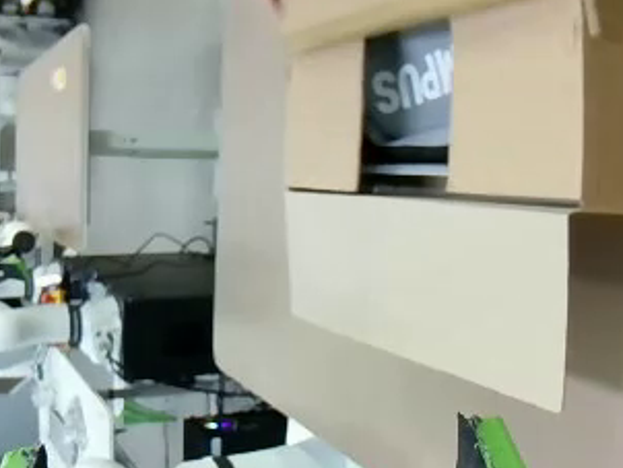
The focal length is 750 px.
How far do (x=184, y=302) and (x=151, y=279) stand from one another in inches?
7.61

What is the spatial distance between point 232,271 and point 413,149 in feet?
1.687

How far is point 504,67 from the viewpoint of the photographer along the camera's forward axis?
466 mm

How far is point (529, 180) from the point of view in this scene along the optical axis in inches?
17.63

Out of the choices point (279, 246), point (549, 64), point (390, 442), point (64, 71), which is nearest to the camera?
point (549, 64)

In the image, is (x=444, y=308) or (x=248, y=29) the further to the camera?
(x=248, y=29)

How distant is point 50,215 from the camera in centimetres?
213.9

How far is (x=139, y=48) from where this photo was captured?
3.743 meters

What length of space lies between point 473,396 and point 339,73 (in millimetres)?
300

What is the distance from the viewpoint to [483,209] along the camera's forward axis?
1.577 ft

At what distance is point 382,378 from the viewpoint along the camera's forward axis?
75.4 centimetres

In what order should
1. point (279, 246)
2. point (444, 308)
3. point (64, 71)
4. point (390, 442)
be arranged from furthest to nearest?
1. point (64, 71)
2. point (279, 246)
3. point (390, 442)
4. point (444, 308)

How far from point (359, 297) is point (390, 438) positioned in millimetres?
204

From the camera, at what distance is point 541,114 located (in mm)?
440

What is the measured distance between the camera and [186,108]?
3179 millimetres

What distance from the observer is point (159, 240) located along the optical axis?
3.403 m

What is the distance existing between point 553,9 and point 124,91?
3.719 meters

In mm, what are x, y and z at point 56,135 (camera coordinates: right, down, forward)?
(-703, -282, 2005)

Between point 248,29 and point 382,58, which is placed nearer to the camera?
point 382,58

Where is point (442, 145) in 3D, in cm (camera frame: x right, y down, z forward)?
(10.1, -6.8, 57.1)

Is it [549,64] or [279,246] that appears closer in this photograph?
[549,64]

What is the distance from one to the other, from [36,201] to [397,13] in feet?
6.564

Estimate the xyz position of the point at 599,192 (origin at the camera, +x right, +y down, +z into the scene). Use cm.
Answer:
(17.1, -2.6, 42.7)
